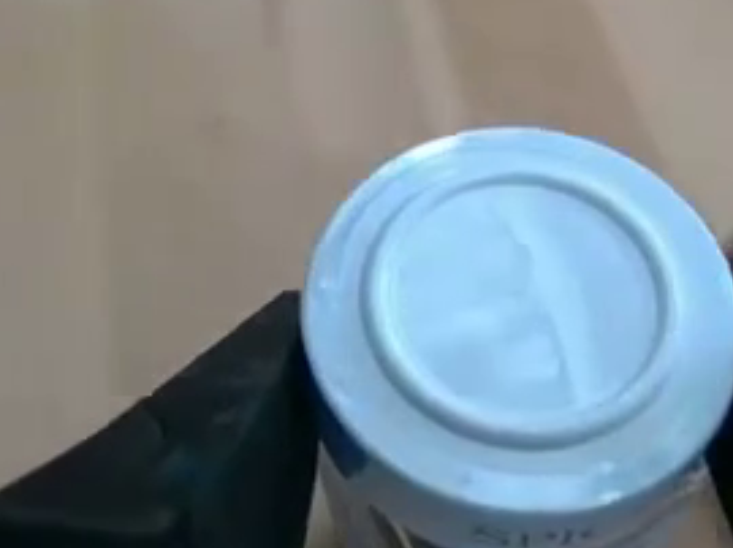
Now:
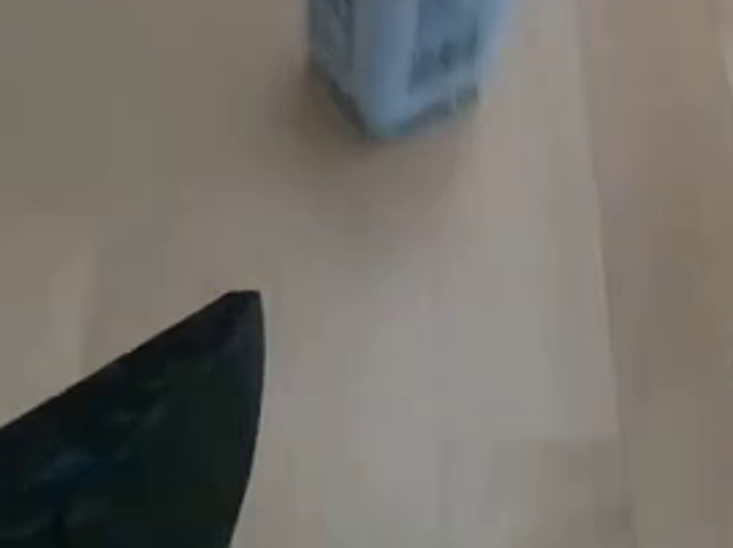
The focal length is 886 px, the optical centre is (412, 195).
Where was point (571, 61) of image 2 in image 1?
[97, 309]
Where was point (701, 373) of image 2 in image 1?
out of view
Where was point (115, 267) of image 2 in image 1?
out of view
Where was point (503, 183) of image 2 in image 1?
out of view
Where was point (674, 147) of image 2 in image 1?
hidden
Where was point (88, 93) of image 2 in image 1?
out of view
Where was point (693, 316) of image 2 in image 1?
out of view
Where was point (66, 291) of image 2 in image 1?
out of view
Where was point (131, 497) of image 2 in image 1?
on the gripper
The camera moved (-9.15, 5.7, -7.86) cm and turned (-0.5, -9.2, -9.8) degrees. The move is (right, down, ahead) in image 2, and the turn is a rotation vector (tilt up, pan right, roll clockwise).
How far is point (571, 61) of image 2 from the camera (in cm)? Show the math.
Match in image 1: (97, 309)
Lens distortion: small
Without the rotation = (97, 309) rotated by (0.5, 9.2, 9.8) degrees = (236, 255)
Disparity in x = 236 - 571 = -335 px
Pixels from centre = 236 - 412 = -176 px
Depth = (focal length × move right - pixels from centre × move ahead) / disparity = (886 × (-9.15) - (-176) × (-7.86)) / (-335) = (-8106.9 - 1383.36) / (-335) = -9490.26 / (-335) = 28.3 cm
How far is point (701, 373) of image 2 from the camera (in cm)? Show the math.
Match in image 1: out of view, so can't triangulate
Depth ≈ 23.7 cm
